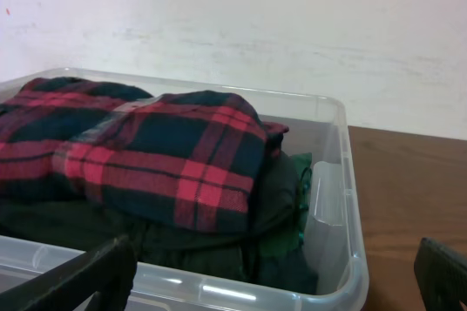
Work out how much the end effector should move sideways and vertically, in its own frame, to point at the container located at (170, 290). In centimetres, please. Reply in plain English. The in-plane displacement from the gripper axis to the container located at (170, 290) amounts to 4.5 centimetres left and 3.2 centimetres down.
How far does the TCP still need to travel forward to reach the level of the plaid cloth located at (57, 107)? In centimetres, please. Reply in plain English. The fingertips would draw even with the plaid cloth located at (57, 107) after a forward move of 14.7 centimetres.
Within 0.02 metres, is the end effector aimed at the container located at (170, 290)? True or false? false
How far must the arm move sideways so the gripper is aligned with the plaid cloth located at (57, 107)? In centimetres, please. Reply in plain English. The lateral offset of the plaid cloth located at (57, 107) from the gripper fingertips is 17.5 centimetres left.
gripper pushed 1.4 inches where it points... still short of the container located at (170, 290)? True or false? false
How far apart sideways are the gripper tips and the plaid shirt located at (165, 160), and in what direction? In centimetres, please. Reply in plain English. The off-center distance of the plaid shirt located at (165, 160) from the gripper centerline is 7.2 centimetres left.
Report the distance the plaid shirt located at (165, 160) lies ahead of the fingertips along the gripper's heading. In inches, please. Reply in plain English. To be level with the plaid shirt located at (165, 160), the gripper must still advance 3.7 inches.
